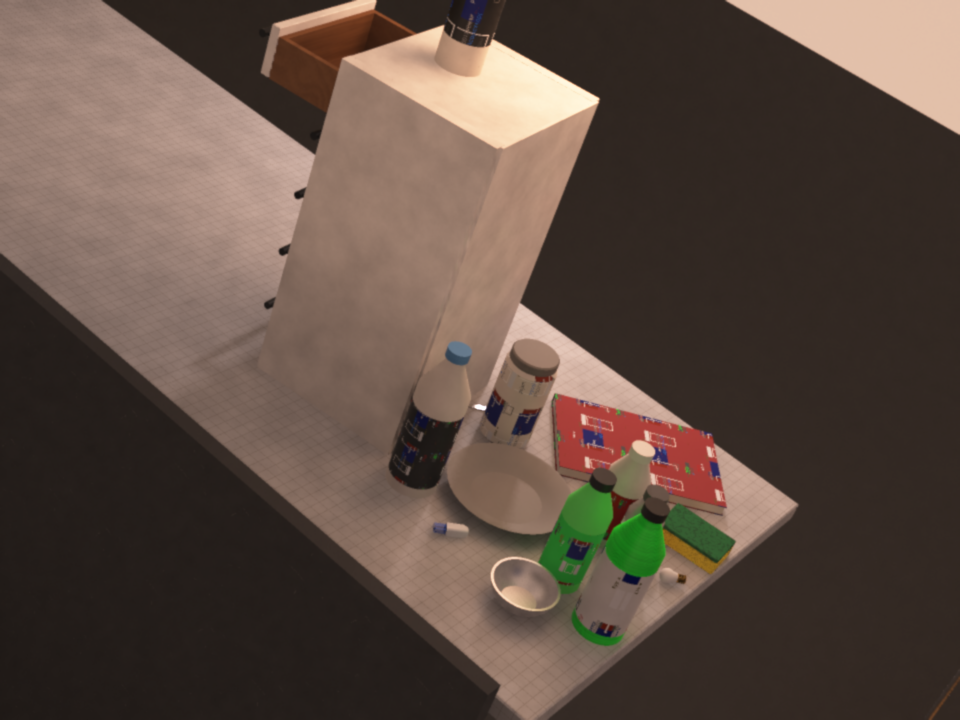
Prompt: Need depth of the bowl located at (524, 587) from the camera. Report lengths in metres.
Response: 1.75

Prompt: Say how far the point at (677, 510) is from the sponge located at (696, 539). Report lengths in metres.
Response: 0.05

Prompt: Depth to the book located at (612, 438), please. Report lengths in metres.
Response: 2.03

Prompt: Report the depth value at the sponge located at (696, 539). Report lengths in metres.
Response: 1.89

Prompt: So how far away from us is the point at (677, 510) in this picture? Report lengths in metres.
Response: 1.92

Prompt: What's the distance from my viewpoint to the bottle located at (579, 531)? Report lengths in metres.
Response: 1.71

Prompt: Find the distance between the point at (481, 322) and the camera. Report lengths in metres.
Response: 1.89

